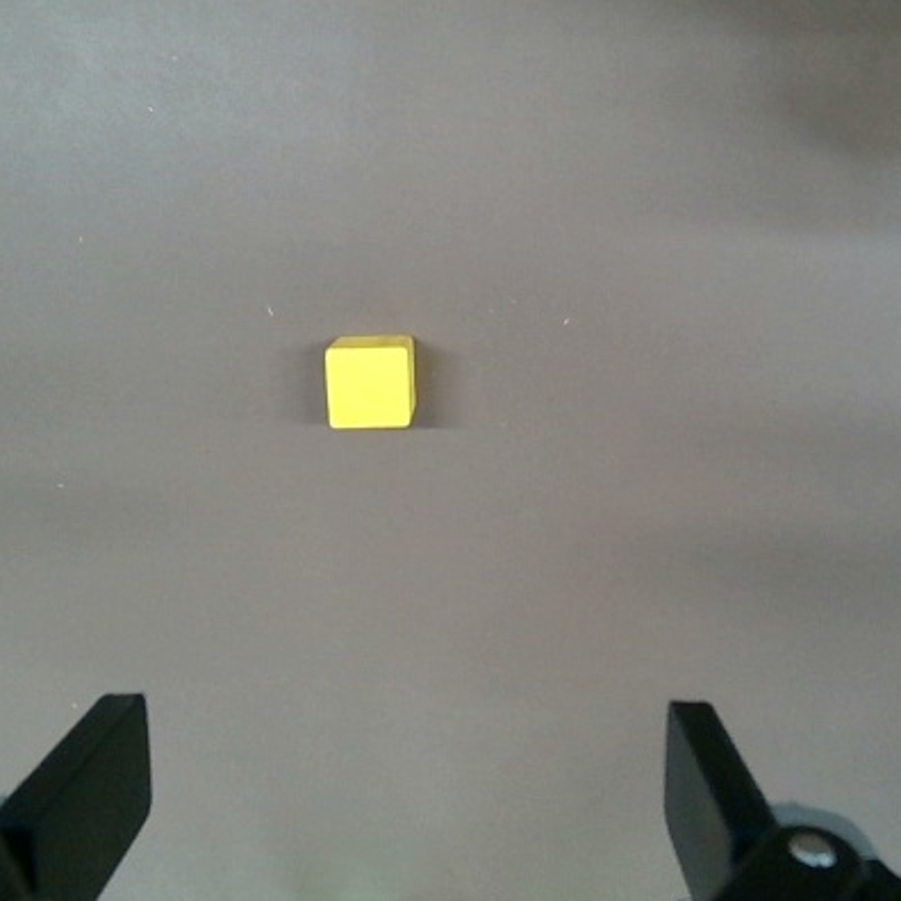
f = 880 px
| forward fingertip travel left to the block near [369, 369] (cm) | 37.1 |
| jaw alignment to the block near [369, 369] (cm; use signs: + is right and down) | [-4.8, -3.6] |
